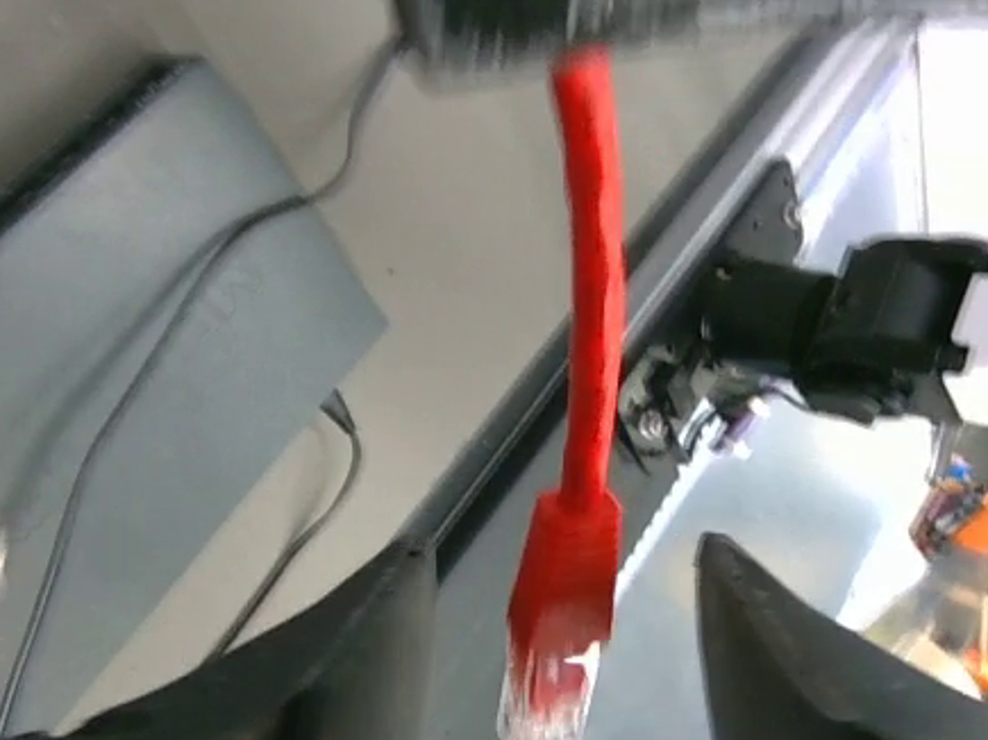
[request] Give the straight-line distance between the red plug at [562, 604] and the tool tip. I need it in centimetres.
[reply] ~2.0 cm
